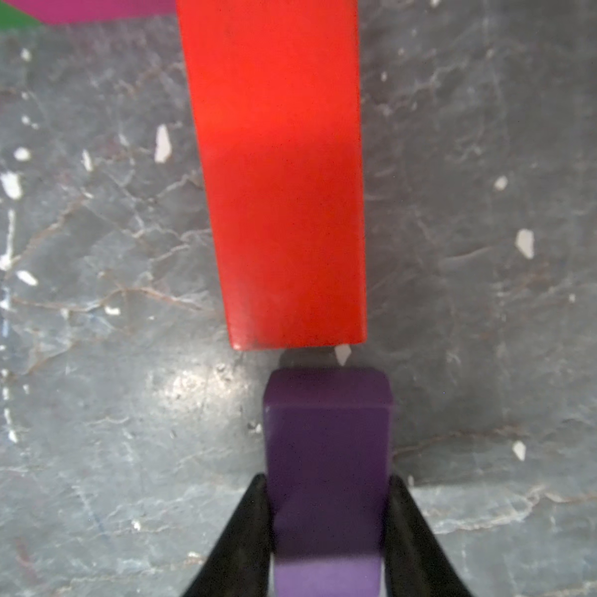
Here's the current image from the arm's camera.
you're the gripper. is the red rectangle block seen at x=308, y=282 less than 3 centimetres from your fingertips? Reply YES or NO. NO
